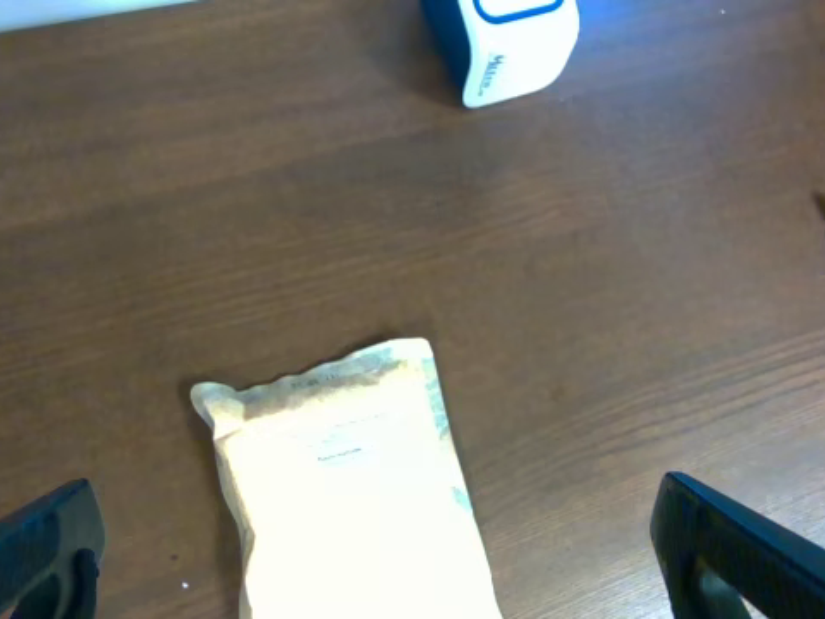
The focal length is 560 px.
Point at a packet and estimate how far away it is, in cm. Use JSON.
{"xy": [336, 454], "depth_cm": 32.7}
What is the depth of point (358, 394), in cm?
34.0
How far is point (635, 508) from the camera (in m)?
0.37
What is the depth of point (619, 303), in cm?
40.8
